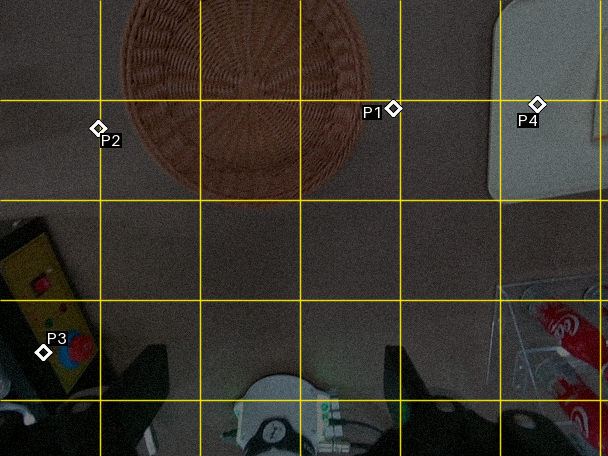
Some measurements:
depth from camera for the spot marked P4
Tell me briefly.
Estimated at 49.4 cm.
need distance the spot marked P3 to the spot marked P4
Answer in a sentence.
It's about 76.9 cm.
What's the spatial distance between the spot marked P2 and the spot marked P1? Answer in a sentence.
I'd say 40.4 cm.
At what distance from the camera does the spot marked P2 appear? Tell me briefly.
50.2 cm.
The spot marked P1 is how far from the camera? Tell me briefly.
49.5 cm from the camera.
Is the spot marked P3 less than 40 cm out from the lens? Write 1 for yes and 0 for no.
0
